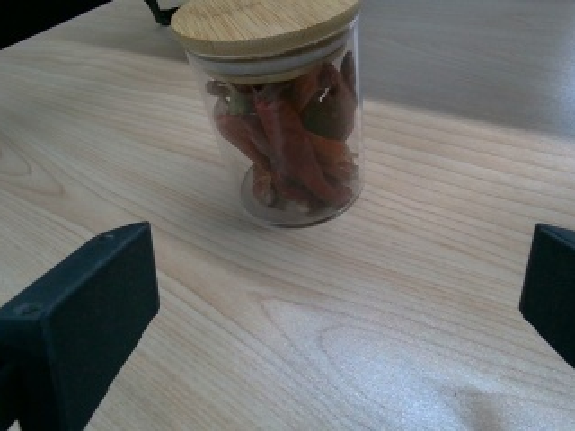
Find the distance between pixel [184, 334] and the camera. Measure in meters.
Estimated at 0.156 meters.
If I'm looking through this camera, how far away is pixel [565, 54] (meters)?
0.257 meters, roughly.
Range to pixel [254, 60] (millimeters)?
Its depth is about 132 millimeters.
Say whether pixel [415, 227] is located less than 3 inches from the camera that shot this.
nope
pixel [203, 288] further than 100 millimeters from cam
yep
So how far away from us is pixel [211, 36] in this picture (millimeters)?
Somewhere near 130 millimeters.
